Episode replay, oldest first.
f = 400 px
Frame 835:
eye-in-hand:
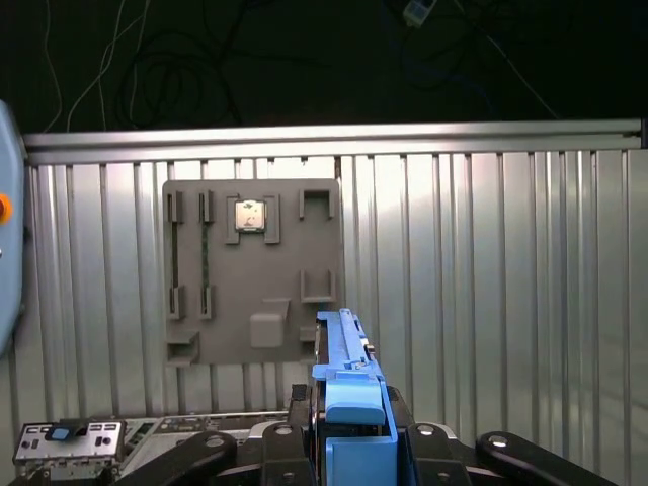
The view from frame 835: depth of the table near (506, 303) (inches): 19.4
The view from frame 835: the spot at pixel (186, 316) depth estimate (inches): 18.2
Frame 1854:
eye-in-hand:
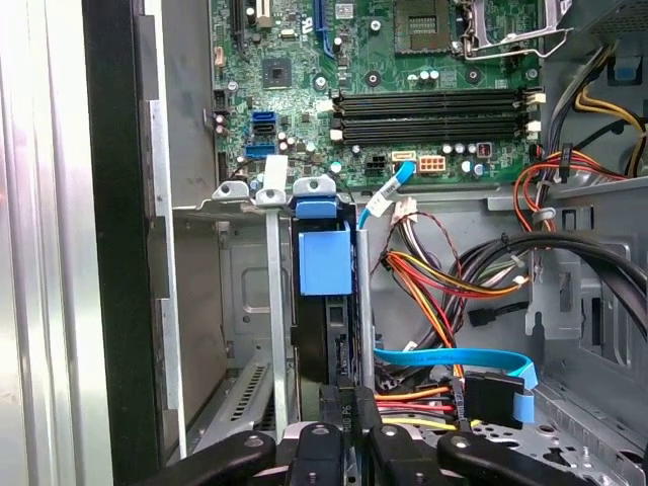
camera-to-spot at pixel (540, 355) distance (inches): 12.5
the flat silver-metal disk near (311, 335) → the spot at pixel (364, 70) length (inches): 8.5
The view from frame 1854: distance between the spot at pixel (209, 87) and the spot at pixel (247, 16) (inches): 2.3
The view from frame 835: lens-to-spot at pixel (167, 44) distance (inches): 49.8
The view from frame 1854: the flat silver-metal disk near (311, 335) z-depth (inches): 6.7
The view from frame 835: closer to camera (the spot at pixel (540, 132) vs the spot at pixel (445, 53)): spot at pixel (540, 132)
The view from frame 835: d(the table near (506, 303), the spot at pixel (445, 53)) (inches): 43.5
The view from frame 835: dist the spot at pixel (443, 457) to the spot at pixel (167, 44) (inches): 57.4
